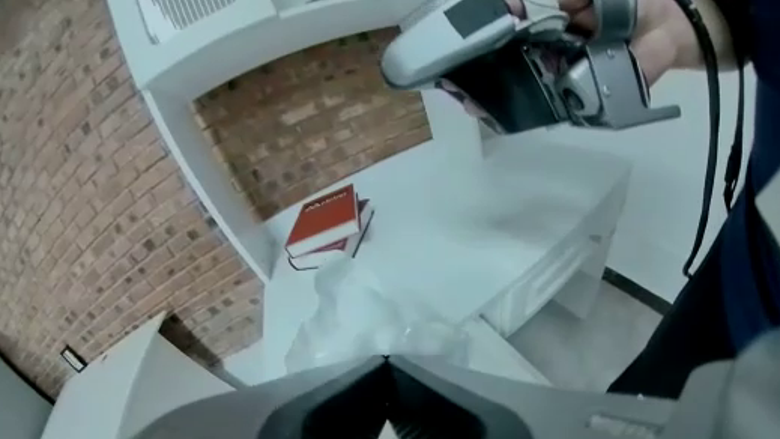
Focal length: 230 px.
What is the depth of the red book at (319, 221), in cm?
50.0
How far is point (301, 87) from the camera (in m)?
0.59
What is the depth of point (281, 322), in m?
0.36
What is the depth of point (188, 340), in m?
0.72
